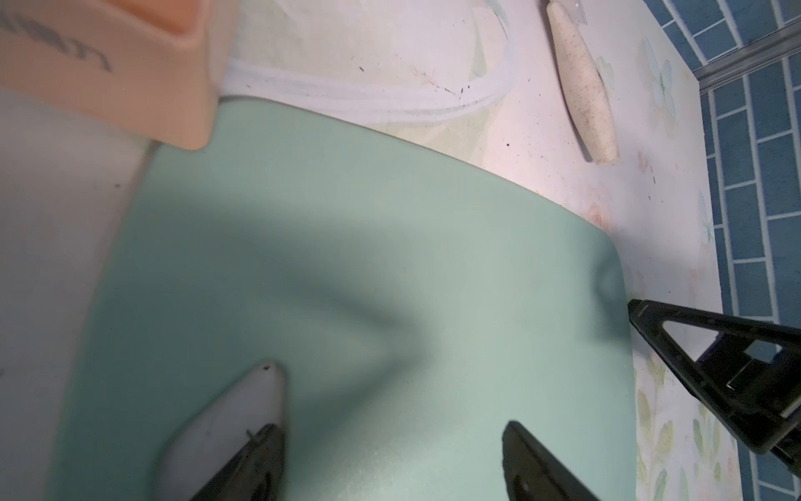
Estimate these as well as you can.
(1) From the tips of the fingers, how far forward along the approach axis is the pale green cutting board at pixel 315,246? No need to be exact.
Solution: 4 cm.
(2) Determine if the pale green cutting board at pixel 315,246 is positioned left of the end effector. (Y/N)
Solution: Y.
